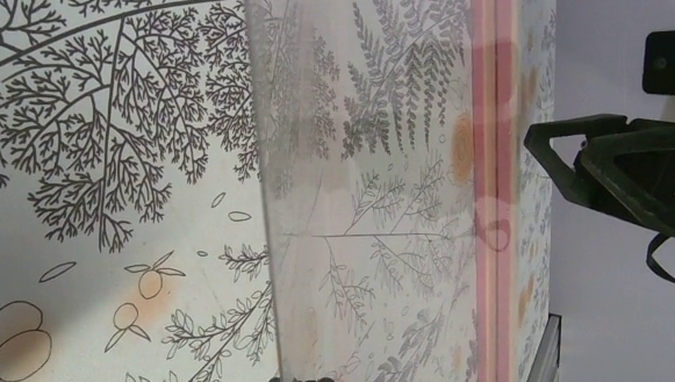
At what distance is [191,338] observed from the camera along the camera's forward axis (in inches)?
4.77

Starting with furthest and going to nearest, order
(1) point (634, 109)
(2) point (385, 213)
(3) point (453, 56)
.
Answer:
(1) point (634, 109) → (3) point (453, 56) → (2) point (385, 213)

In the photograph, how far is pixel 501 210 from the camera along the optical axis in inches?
13.12

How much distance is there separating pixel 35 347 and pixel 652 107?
1.953ft

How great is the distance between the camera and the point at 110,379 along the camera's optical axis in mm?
102

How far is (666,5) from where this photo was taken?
1.673 feet

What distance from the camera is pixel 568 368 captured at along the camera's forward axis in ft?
2.398

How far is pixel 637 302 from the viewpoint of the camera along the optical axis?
0.649 meters

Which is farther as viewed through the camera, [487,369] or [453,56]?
[487,369]

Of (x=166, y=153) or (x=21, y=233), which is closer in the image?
(x=21, y=233)

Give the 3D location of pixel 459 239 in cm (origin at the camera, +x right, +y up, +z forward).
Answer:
(7.1, -2.9, 30.2)

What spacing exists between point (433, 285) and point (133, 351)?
0.620 feet

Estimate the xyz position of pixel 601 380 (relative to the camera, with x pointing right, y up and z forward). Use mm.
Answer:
(364, -263, 713)

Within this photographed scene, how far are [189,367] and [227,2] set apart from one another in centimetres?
9.2

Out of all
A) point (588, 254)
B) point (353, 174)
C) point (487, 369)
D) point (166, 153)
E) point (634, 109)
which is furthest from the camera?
point (588, 254)

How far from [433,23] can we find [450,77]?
3.4 cm

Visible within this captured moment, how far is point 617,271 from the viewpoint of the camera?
646 millimetres

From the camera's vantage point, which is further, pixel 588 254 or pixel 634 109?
pixel 588 254

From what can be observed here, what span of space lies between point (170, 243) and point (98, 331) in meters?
0.025

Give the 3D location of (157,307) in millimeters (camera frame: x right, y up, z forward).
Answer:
(-42, -27, 112)

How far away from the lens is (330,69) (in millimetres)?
168

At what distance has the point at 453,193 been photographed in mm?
288

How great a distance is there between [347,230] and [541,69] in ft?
1.196
